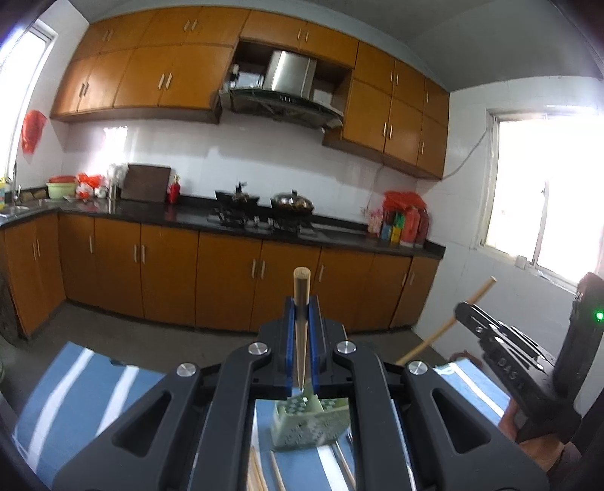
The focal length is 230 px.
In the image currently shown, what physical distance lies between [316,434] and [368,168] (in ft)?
6.92

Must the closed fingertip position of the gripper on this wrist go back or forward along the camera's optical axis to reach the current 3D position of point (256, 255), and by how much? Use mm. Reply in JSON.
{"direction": "forward", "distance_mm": 1248}

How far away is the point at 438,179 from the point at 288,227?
4.991 ft

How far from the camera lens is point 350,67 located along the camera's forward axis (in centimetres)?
137.6

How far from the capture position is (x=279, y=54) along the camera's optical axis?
126.6 centimetres

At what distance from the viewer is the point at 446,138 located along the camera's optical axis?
1748 mm

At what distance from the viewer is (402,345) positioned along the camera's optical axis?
1736 mm

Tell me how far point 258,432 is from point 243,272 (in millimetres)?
1112

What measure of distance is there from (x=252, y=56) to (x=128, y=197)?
1.52 meters

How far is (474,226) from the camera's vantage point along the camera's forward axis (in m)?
1.50

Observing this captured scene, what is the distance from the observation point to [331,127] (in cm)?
166.4

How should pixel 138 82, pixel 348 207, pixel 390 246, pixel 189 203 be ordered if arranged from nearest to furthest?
pixel 138 82 → pixel 189 203 → pixel 390 246 → pixel 348 207

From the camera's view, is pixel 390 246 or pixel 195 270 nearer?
pixel 195 270

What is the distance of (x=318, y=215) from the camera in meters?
2.01

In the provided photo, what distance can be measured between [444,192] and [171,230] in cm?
222.8

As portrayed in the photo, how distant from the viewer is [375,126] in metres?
1.55

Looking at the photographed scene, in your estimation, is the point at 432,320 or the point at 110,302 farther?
the point at 432,320

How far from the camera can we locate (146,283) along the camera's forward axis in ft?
4.04

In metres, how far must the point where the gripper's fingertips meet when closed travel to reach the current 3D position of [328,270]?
1.42

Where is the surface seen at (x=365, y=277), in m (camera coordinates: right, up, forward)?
(0.464, -0.225, 1.629)

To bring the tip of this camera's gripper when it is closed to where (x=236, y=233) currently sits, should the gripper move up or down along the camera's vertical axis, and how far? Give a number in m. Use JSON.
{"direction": "up", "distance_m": 0.108}

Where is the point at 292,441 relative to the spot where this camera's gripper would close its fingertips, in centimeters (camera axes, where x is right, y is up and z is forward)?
(-1.4, -28.6, 15.0)

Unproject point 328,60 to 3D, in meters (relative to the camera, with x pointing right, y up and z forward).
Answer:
(0.208, 1.407, 1.339)

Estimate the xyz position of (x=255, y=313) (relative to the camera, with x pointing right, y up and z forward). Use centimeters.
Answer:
(-31.0, -45.1, 148.9)

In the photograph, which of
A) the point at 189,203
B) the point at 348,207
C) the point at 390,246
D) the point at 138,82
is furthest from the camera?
the point at 348,207

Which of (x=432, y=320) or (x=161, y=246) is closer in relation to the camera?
(x=161, y=246)

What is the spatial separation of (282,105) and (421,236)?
5.286 ft
